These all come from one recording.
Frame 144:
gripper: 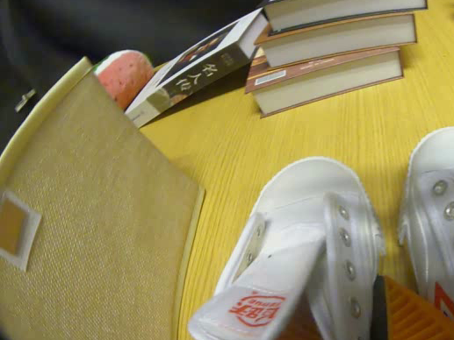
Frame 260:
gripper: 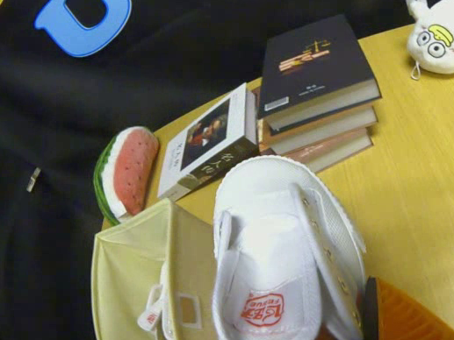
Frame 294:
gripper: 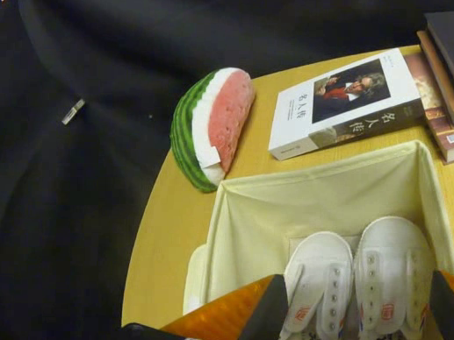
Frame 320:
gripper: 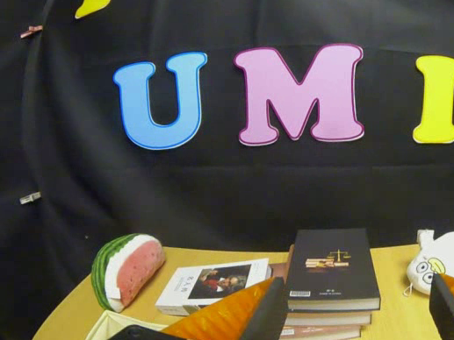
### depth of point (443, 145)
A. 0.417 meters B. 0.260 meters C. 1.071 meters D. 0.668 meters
D

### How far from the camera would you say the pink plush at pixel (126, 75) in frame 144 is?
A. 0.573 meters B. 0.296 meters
A

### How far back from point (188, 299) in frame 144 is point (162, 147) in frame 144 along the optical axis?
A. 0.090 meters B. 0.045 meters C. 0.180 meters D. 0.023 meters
C

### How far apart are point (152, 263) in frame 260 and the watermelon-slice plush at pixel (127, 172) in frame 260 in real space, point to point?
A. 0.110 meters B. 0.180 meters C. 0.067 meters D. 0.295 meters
D

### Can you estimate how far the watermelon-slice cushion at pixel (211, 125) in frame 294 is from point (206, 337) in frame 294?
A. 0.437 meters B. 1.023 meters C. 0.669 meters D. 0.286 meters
A

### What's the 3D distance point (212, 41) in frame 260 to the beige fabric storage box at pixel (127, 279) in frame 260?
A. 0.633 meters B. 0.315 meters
A

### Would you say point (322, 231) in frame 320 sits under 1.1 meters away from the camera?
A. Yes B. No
A

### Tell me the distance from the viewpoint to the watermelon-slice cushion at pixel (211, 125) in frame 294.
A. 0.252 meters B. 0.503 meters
B

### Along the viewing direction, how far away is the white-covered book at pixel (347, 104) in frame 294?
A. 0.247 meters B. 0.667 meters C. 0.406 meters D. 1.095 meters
C

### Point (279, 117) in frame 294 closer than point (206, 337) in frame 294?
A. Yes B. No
B

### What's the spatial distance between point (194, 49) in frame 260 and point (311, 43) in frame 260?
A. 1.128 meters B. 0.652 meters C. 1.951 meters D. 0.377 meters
D

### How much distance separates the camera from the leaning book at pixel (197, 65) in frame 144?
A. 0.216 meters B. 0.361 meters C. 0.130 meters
B

